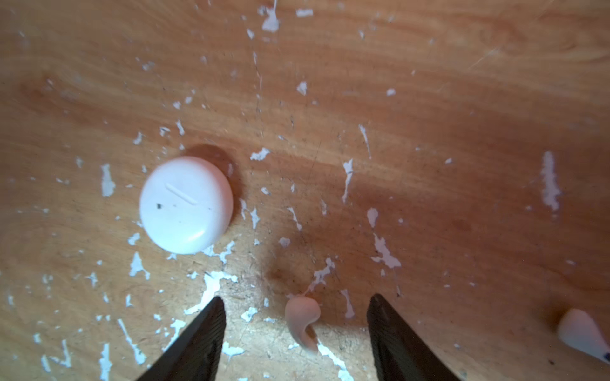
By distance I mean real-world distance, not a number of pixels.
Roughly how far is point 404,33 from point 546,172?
0.102 metres

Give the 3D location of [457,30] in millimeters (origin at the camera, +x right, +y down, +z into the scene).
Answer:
(89, -80, 119)

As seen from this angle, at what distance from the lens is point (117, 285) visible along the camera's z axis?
5.26 inches

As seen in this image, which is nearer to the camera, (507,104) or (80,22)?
(507,104)

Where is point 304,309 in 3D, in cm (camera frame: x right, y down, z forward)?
(0.4, 6.5, 11.9)

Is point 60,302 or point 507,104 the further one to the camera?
point 60,302

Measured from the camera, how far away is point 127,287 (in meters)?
0.133

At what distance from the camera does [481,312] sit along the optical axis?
4.37 inches

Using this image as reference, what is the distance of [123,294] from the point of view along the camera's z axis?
133mm

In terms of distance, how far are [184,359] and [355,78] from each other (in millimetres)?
139

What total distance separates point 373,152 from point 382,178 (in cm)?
1.5

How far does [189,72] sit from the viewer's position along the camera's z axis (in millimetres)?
135

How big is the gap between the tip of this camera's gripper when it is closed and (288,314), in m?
0.032

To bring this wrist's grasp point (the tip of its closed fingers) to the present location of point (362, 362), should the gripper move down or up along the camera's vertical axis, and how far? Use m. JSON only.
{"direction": "down", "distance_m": 0.040}

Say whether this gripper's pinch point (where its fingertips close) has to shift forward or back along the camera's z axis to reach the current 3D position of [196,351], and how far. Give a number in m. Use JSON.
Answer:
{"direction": "back", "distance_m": 0.026}

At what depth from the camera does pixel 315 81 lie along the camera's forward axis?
0.126 metres

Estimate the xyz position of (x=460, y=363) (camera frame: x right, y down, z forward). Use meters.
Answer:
(0.084, 0.087, 0.111)

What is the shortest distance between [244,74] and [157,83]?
0.188 feet

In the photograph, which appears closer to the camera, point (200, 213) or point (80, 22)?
point (200, 213)

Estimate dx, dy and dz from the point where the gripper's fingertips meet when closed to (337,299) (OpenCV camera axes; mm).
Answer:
(23, 10, 25)

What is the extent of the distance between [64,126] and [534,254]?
0.288 meters

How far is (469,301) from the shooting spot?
112mm

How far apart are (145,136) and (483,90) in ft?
0.655

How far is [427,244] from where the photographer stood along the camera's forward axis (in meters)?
0.115

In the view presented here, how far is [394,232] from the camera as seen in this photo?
0.117 m
